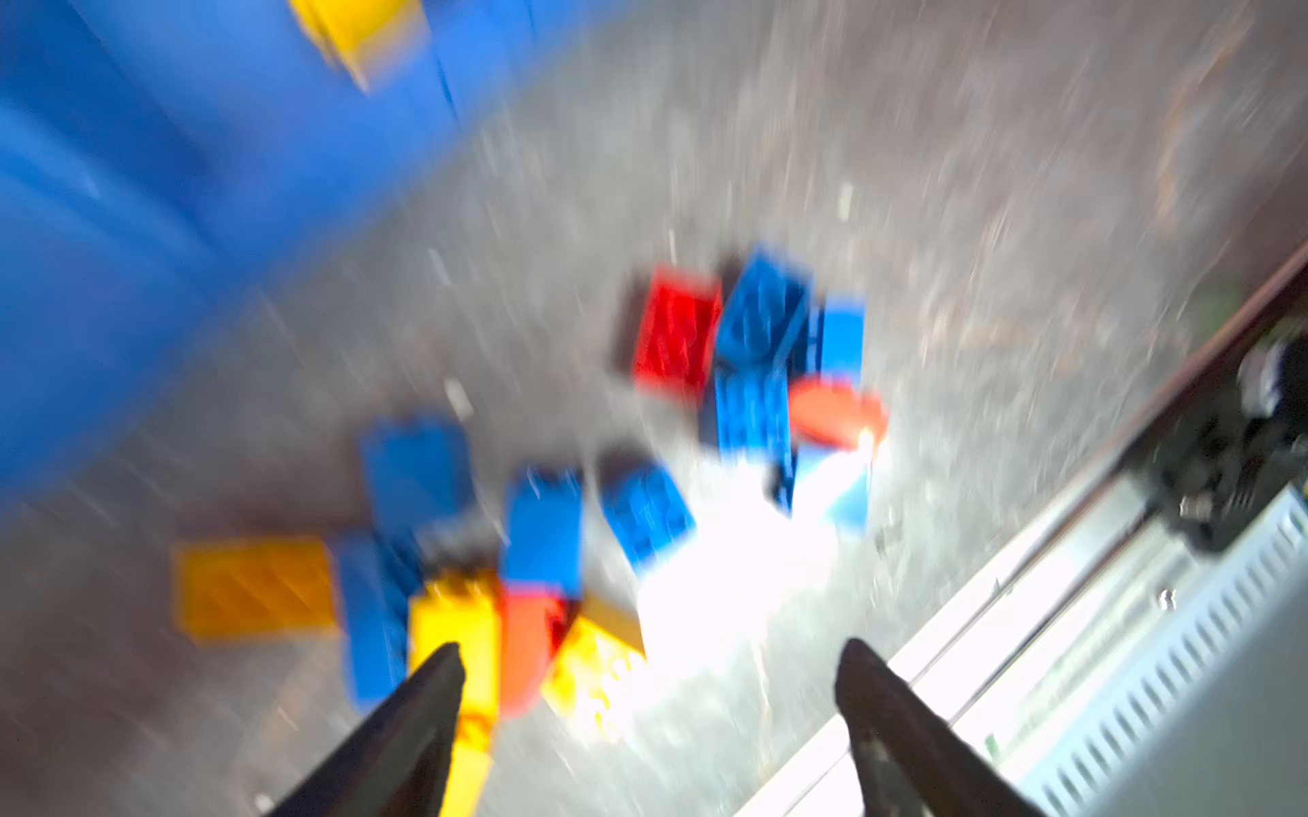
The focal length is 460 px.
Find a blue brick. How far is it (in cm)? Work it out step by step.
Pixel: (647, 512)
Opposite edges: (626, 475), (667, 551)
Size in the image = √((667 − 626)² + (551 − 475)²) = 86 px
True size ≈ 3.4 cm
Distance = focal length × true size ÷ size in the image = 460 × 3.4 ÷ 86 = 18.2 cm
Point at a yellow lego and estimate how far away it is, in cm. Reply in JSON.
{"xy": [252, 585], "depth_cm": 19.1}
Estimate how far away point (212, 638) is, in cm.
20.8
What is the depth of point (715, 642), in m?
0.231
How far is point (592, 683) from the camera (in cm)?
19.3
